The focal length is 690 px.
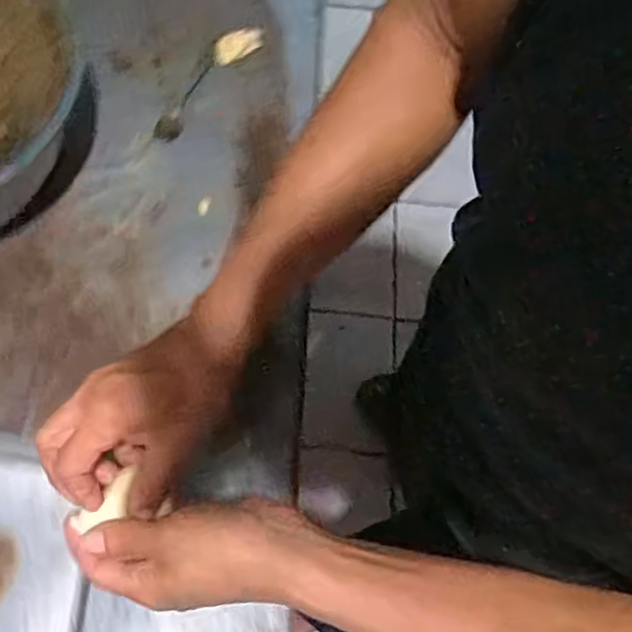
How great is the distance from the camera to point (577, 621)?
1.246 ft

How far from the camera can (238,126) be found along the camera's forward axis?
776 mm

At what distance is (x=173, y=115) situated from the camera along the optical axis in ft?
2.498

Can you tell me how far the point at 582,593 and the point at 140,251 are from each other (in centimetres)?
48.2

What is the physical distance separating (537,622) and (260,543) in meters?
0.142

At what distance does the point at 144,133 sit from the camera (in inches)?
29.41

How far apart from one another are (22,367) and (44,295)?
7.8 centimetres

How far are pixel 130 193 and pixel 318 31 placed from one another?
327 mm

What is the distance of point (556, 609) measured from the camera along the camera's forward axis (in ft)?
1.259

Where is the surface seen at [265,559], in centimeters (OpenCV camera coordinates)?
(-3.1, 13.4, 38.0)

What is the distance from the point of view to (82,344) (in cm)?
64.0

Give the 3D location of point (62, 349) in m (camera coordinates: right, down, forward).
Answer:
(-0.250, 0.033, 0.636)

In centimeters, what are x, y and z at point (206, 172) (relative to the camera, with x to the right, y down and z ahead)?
(-12.4, -15.4, 73.9)

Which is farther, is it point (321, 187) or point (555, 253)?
point (555, 253)

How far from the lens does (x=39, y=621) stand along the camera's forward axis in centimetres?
54.1

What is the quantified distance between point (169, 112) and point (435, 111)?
1.367ft

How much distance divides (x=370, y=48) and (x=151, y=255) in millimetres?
338

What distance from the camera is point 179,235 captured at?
706 mm

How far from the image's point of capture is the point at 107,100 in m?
0.753
